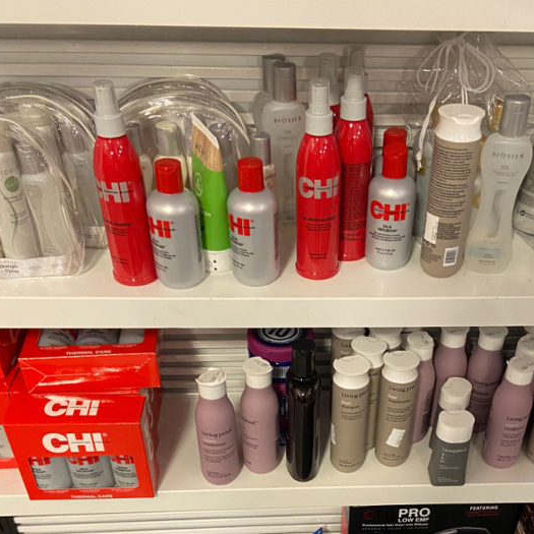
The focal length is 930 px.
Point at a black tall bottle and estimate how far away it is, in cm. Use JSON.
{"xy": [303, 413], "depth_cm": 125.8}
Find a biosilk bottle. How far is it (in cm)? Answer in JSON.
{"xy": [499, 188], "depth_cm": 116.0}
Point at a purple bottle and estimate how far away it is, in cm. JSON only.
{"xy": [216, 429], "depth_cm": 126.4}
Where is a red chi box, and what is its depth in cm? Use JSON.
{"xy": [82, 446], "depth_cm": 122.5}
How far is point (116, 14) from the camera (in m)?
0.96
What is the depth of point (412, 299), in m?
1.15
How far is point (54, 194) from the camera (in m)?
1.13
